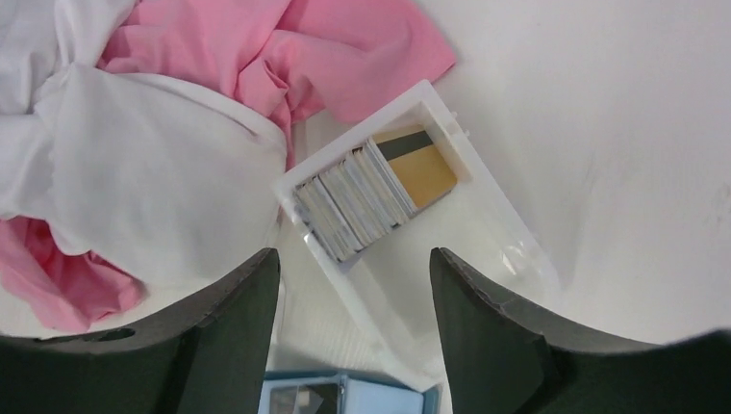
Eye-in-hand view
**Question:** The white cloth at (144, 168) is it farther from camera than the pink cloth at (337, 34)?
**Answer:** Nope.

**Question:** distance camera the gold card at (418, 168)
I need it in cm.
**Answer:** Depth: 27.8 cm.

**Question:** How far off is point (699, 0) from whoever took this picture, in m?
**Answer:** Roughly 0.312 m from the viewpoint.

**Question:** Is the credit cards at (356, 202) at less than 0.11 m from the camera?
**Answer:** Nope.

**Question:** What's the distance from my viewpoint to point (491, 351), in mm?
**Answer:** I'd estimate 83 mm.

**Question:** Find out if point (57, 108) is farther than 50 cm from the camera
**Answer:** Nope.

